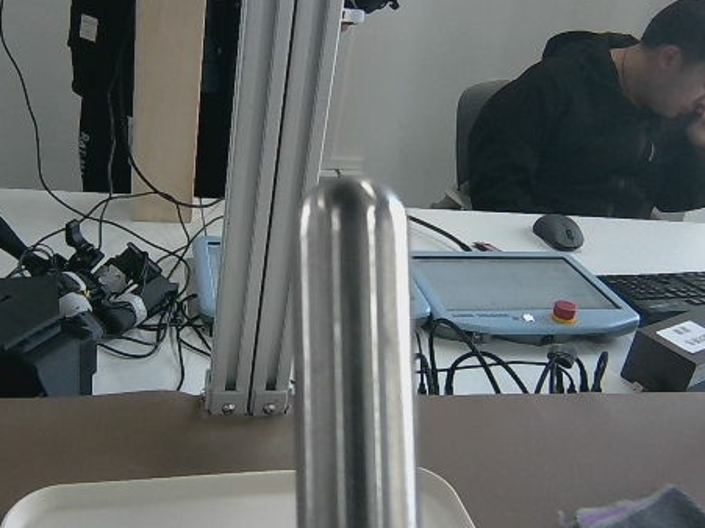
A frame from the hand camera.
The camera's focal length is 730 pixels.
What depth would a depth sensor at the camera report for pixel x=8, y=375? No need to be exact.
591 mm.

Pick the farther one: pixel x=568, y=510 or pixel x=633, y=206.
Pixel x=633, y=206.

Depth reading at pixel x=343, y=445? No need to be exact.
96 mm.

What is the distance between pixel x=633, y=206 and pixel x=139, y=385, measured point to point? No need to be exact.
1288 mm.

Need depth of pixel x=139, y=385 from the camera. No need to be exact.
768 mm.

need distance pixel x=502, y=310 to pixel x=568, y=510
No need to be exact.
464 mm.

